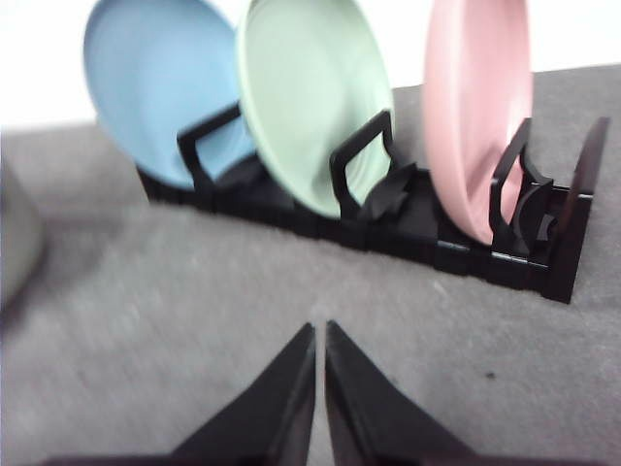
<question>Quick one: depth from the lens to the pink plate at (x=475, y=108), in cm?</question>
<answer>Roughly 32.7 centimeters from the viewpoint.</answer>
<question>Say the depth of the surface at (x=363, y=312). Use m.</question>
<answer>Approximately 0.295 meters.</answer>
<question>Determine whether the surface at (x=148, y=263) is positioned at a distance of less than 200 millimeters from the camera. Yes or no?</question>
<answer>No</answer>
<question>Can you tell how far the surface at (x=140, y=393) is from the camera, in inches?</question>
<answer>Around 10.3 inches.</answer>
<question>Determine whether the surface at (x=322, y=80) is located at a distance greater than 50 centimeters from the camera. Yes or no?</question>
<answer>No</answer>
